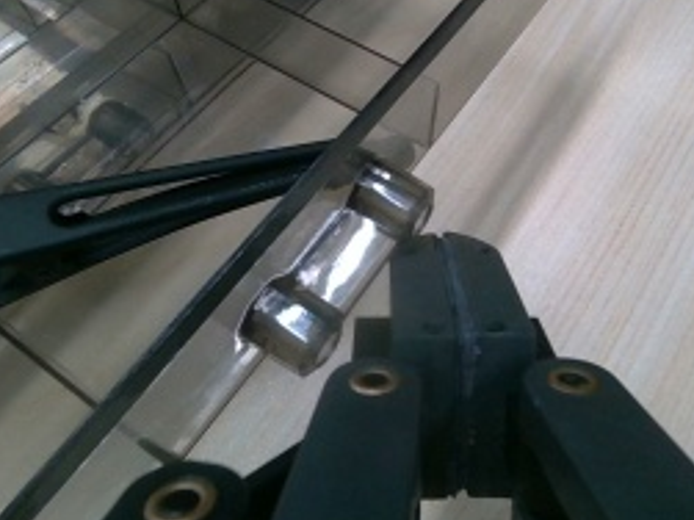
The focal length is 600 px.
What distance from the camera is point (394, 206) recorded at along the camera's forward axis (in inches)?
3.15

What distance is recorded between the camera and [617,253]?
5.44 inches

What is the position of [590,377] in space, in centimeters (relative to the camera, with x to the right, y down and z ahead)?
(2.9, 1.4, 7.0)

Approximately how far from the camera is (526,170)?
15.2cm

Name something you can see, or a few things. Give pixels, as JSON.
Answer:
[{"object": "clear handle", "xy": [338, 277]}]

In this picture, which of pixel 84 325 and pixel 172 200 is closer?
pixel 172 200

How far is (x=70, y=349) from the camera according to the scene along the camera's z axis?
0.138 m

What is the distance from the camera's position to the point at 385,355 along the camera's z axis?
0.082 m

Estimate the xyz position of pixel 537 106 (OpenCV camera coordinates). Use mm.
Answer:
(53, -43, 163)

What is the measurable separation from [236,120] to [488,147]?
70 mm

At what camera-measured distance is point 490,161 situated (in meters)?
0.155

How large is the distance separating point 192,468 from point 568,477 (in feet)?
0.123

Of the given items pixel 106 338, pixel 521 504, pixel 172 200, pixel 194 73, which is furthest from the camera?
pixel 194 73

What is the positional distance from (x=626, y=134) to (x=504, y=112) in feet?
0.108

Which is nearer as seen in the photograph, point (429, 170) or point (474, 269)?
point (474, 269)

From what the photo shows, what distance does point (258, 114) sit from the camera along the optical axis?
0.169m

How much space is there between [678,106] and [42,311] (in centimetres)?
17.1

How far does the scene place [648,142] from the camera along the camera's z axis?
154 millimetres
